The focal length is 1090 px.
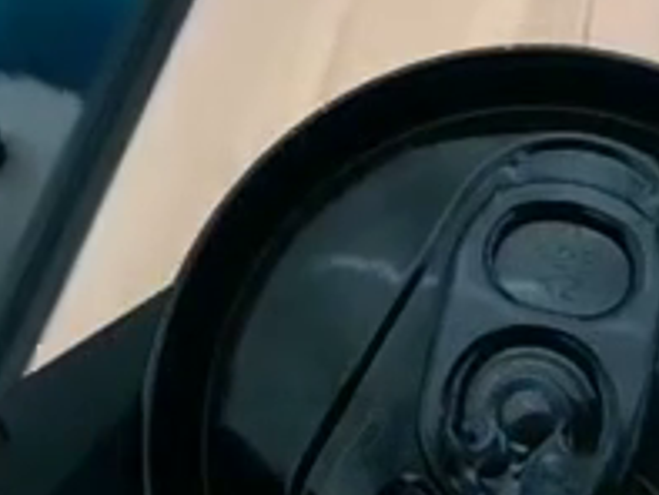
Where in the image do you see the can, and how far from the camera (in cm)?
(546,399), 7.1 cm

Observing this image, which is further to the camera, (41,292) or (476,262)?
(41,292)

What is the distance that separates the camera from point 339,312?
0.078m

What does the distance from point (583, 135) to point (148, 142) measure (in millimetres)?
253

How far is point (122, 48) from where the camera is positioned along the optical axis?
13.11 inches

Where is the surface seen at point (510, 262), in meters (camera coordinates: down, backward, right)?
(0.001, -0.075, 0.013)

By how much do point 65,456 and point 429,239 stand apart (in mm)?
27

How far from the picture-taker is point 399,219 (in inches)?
3.10

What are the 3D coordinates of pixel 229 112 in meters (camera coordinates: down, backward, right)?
(-0.039, -0.314, -0.028)

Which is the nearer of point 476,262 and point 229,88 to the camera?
point 476,262

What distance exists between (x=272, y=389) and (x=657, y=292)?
0.091 feet

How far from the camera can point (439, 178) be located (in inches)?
3.12

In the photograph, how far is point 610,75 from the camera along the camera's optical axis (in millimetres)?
75

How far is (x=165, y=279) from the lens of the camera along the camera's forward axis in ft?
0.986

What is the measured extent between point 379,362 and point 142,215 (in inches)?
9.49

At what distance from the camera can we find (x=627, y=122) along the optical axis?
76mm

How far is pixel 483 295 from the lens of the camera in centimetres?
7.3

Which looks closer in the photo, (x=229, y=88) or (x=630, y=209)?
(x=630, y=209)
